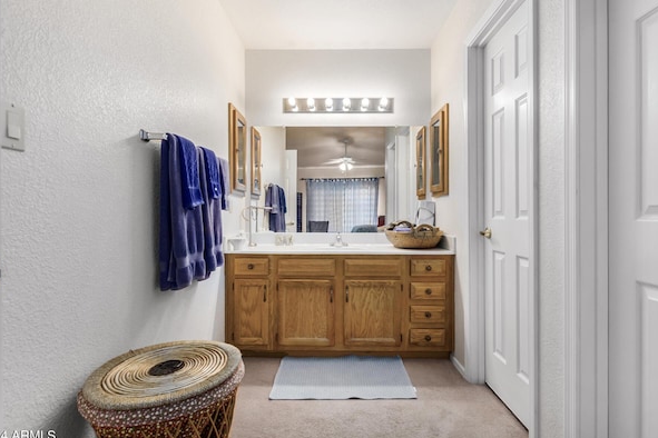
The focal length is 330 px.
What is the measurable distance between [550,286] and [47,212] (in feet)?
5.51

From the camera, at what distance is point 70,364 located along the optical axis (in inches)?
40.2

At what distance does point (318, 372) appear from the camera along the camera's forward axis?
2.22 meters

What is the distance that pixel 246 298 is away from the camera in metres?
2.44

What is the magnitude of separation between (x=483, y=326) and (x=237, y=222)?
1948 mm

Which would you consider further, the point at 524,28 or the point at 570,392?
the point at 524,28

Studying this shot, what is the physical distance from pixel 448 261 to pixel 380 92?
5.30 feet

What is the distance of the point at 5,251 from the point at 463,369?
2.33m

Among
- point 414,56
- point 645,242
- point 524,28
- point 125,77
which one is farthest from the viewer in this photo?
point 414,56

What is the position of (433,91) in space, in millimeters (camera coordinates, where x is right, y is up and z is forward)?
(910, 1107, 2862)

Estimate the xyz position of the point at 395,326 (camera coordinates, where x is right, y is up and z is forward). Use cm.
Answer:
(49, -78, 239)

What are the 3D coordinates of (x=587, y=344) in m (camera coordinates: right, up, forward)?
(0.87, -0.42, 1.10)

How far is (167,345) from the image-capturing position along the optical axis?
130 cm

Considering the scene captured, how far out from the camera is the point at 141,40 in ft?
4.56

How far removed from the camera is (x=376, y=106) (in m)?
2.99

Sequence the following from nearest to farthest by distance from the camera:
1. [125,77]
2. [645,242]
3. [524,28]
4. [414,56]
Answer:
[645,242], [125,77], [524,28], [414,56]

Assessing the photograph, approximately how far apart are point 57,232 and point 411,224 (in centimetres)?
231

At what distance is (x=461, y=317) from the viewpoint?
88.7 inches

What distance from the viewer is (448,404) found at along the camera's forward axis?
1.84 metres

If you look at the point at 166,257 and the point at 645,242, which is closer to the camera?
the point at 645,242

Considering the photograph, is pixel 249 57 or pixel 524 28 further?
pixel 249 57

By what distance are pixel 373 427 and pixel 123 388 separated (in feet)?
3.92

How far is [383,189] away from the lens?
2989mm
